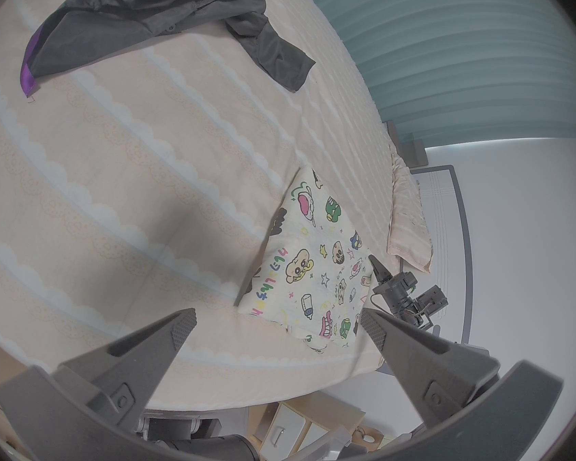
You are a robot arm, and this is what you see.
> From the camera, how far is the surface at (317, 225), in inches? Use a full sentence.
Measured from the camera, the surface at (317, 225) is 10.2 in away.
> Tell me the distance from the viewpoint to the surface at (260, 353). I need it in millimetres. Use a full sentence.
From where the picture was taken, the surface at (260, 353) is about 206 mm away.
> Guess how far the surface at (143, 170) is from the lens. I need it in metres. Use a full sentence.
From where the picture was taken, the surface at (143, 170) is about 0.120 m away.
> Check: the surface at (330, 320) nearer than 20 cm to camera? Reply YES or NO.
NO.
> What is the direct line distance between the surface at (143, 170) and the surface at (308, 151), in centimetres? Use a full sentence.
The straight-line distance between the surface at (143, 170) and the surface at (308, 151) is 25.6 cm.
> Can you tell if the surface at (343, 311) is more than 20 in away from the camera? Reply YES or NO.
NO.
